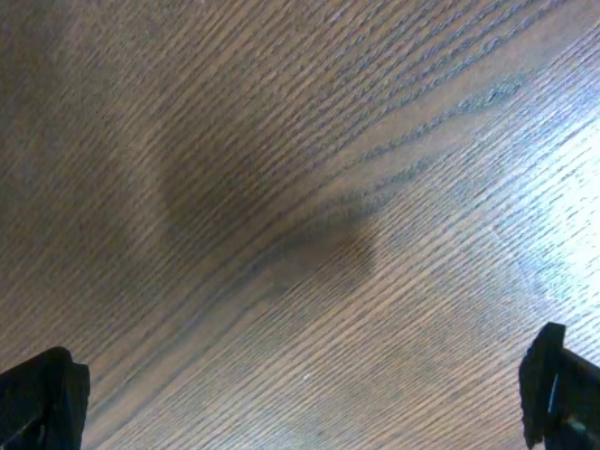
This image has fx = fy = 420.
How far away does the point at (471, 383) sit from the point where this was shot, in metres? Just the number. 0.155
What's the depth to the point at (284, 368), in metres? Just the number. 0.158
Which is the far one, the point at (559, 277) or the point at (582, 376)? point at (559, 277)
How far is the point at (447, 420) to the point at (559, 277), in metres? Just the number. 0.066
